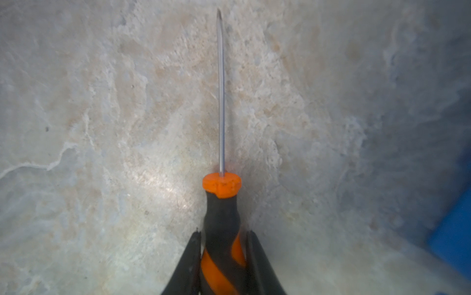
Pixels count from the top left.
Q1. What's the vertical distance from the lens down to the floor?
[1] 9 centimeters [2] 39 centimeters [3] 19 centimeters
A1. [1]

